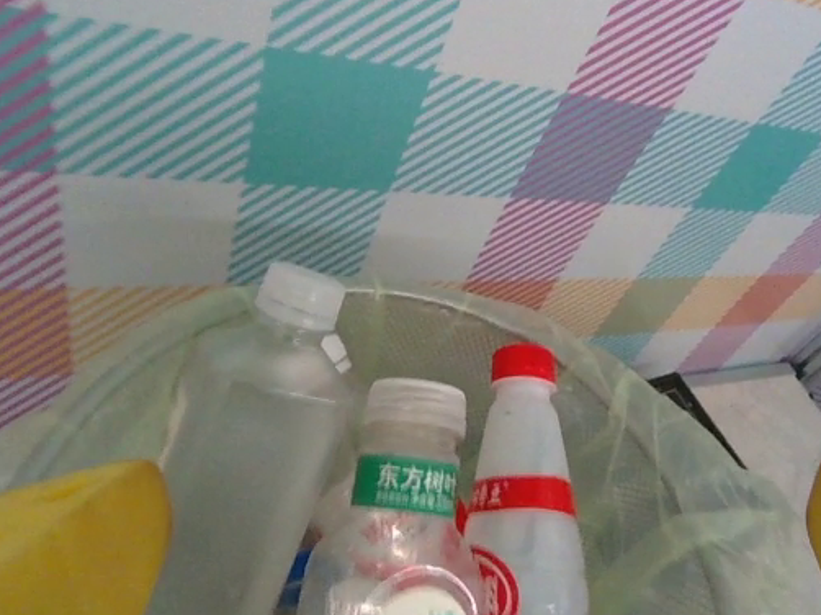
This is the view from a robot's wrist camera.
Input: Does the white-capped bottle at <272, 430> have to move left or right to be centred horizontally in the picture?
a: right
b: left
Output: a
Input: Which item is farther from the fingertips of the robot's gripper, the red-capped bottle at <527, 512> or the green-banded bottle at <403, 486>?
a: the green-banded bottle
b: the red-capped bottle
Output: b
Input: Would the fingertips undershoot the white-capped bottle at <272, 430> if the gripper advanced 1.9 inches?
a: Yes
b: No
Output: a
